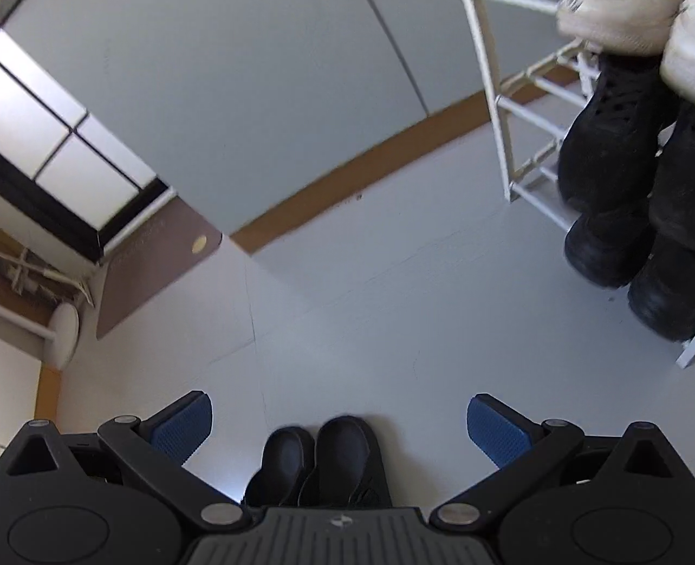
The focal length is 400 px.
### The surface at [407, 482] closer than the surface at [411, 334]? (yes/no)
Yes.

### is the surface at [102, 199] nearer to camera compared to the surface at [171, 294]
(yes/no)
No.

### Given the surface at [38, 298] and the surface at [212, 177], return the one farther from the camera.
Probably the surface at [38, 298].

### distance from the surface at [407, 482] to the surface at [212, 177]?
approx 64.0 centimeters

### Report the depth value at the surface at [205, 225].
It's about 112.9 centimeters away.

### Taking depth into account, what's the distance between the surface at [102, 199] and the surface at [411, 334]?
I'd say 122.0 centimeters.

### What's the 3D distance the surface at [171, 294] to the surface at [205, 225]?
That's roughly 23.2 centimeters.

